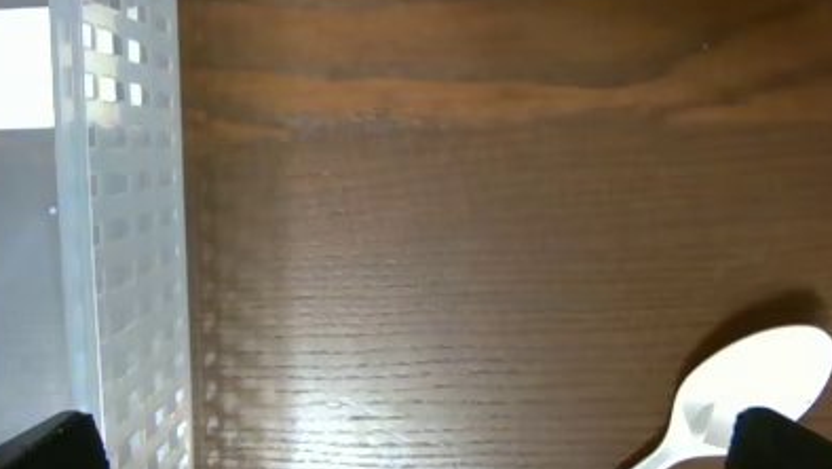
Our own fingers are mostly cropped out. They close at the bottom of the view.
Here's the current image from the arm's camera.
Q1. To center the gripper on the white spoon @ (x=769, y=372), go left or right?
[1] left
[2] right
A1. 2

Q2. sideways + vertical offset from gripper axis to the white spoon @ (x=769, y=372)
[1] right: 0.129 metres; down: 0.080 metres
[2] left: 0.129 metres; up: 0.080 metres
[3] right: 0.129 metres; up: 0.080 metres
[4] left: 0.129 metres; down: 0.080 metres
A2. 1

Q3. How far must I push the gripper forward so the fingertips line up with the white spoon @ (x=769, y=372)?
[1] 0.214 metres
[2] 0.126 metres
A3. 2

